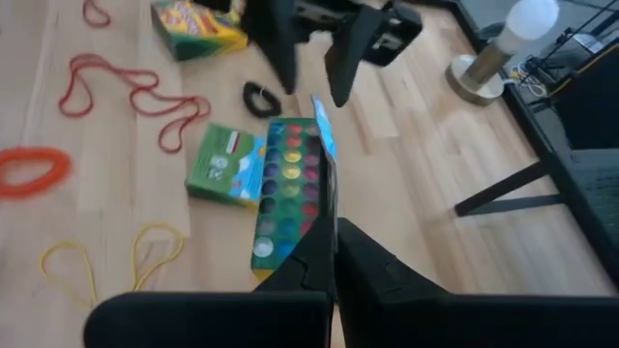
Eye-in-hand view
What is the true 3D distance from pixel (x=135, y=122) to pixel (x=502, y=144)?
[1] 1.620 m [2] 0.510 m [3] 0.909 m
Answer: [2]
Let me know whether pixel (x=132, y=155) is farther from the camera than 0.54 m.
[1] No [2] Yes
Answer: [1]
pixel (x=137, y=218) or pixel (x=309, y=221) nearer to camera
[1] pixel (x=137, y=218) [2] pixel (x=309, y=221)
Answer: [2]
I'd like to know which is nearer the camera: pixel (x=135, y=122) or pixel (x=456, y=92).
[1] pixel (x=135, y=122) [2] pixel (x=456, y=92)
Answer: [1]
